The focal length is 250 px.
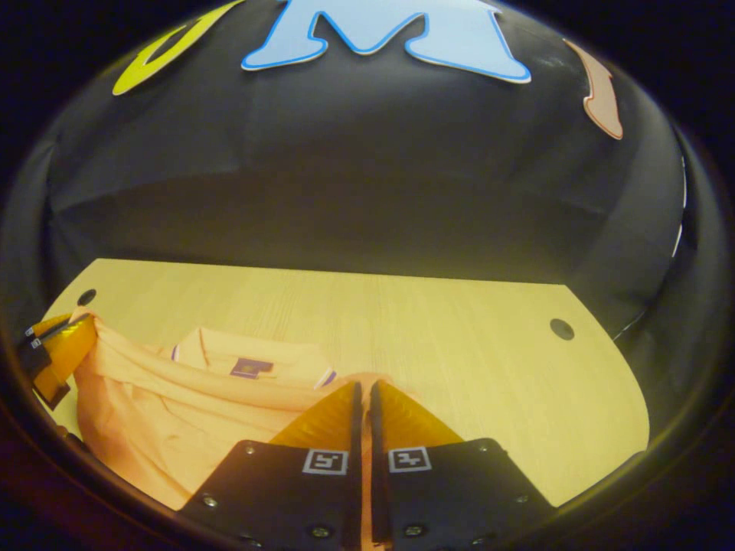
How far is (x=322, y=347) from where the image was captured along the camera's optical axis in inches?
9.55

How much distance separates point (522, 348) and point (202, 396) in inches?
14.10

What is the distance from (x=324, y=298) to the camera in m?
0.312

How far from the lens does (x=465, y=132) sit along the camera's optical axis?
0.226m

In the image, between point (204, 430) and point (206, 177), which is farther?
point (206, 177)

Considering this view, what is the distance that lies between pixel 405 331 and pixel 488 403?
0.436ft

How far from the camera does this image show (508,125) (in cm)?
21.3

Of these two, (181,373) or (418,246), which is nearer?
(181,373)

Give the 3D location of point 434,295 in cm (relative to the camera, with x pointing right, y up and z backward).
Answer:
(9.5, -3.1, -34.0)

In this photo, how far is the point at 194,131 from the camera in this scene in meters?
0.203

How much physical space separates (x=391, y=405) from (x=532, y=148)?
0.361m

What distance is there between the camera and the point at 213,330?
0.238m

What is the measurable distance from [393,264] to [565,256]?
0.340 m

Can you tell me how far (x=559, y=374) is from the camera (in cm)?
21.2

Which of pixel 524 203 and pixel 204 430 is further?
pixel 524 203

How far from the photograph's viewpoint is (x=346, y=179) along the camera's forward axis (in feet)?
0.882

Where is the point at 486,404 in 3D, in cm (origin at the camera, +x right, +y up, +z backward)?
(11.7, -14.2, -18.8)

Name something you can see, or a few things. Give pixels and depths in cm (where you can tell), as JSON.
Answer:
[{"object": "collar", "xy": [249, 363], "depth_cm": 21.2}, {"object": "wooden table", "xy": [485, 360], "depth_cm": 23.9}, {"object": "orange polo shirt", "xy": [179, 421]}]
